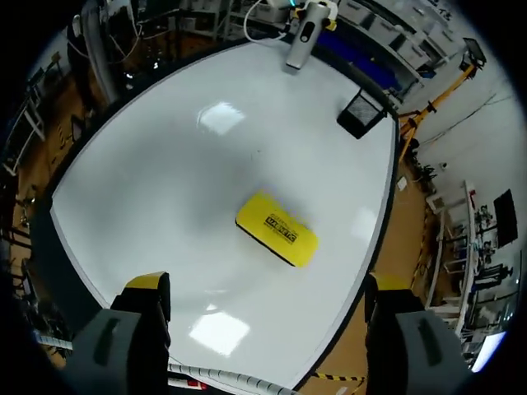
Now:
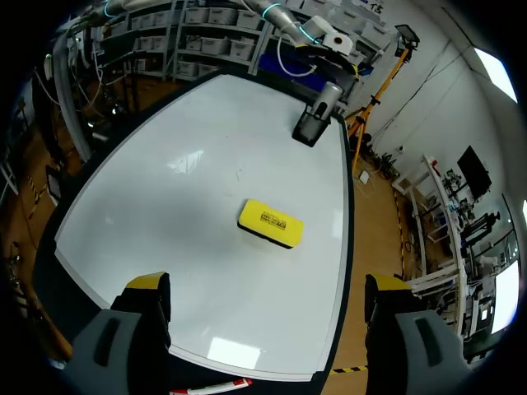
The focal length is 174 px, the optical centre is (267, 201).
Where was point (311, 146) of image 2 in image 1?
[358, 137]
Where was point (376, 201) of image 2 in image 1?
[407, 212]
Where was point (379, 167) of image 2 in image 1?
[418, 177]
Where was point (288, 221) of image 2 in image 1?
[300, 233]
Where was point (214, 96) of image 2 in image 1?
[254, 59]
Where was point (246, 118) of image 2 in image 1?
[286, 89]
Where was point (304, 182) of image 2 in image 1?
[338, 182]
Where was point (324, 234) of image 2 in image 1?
[341, 255]
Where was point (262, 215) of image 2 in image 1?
[268, 218]
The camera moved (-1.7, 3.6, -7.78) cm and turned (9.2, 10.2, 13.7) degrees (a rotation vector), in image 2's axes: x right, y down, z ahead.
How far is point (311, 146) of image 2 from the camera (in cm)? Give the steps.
Match in image 1: (358, 137)
Lens distortion: too large to triangulate
Estimated depth ≈ 48.3 cm
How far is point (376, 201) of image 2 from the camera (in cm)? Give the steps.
Match in image 1: (407, 212)
Lens distortion: too large to triangulate
Estimated depth ≈ 177.0 cm
